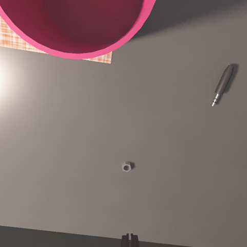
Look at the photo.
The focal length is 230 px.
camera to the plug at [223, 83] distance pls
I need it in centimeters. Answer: The camera is 22.8 centimeters from the plug at [223, 83].
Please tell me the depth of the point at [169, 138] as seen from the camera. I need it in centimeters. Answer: Around 25.8 centimeters.
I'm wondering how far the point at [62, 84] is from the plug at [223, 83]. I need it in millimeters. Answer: ~159 millimeters
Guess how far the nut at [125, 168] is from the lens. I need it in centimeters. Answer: The camera is 27.0 centimeters from the nut at [125, 168].
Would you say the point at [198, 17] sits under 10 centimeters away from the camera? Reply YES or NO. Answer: NO
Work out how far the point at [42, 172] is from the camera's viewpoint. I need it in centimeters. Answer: Looks like 27.4 centimeters.
